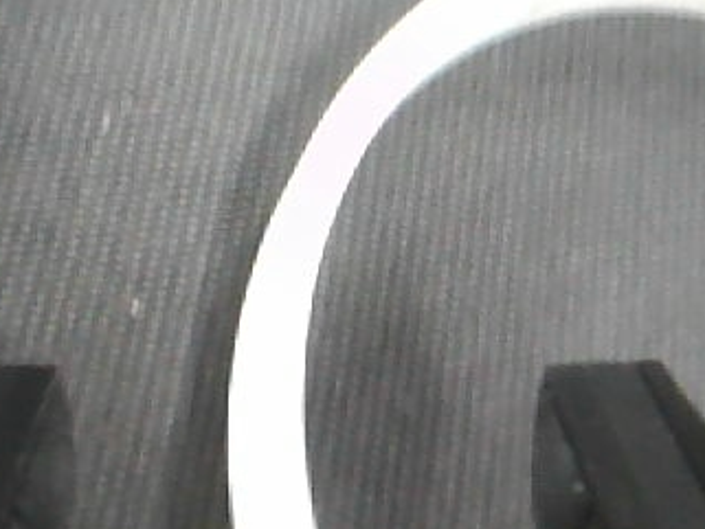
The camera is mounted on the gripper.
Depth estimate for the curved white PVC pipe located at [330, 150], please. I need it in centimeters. 15.5 centimeters.
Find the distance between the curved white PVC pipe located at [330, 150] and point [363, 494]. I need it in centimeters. 5.2 centimeters.
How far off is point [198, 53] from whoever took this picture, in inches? 7.0 inches.
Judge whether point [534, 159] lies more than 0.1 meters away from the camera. Yes.
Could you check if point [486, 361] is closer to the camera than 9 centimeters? No.
